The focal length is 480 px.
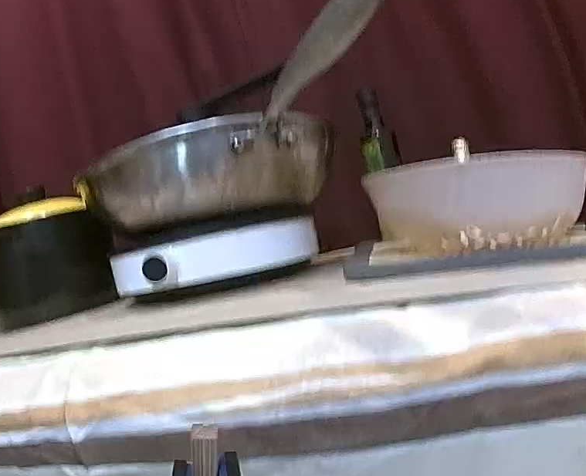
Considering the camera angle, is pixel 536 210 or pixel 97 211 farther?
pixel 97 211

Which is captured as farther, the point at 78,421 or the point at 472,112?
the point at 472,112

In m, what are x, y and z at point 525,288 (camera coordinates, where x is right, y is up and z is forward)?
(0.180, -0.028, 0.332)

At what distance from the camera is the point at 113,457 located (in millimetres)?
339

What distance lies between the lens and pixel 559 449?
10.63 inches

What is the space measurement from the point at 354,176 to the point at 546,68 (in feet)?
1.408

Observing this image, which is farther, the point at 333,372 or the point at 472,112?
the point at 472,112

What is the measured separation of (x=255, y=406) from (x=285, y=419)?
2.4 cm

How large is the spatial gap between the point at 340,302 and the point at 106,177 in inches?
10.69

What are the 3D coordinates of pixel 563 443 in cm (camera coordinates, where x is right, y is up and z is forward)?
(19.7, -12.6, 26.9)

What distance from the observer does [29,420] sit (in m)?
0.363

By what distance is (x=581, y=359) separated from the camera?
26.9 cm

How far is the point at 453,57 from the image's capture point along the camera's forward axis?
2.566 feet

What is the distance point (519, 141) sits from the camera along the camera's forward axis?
764 mm

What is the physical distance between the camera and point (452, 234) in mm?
384

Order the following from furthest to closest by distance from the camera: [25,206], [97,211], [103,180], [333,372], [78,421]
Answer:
[25,206] → [97,211] → [103,180] → [78,421] → [333,372]

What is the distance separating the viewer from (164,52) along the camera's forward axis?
876 millimetres

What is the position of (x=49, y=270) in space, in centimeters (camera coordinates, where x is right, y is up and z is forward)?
(-32.2, -3.3, 57.1)

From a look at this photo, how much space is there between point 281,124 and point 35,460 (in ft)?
1.311

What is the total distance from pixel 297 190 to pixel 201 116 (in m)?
0.167

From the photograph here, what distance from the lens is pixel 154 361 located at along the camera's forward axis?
1.244 feet

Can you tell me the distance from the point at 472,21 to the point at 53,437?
89.4cm

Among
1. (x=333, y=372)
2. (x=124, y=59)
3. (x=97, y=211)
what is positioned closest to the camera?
(x=333, y=372)
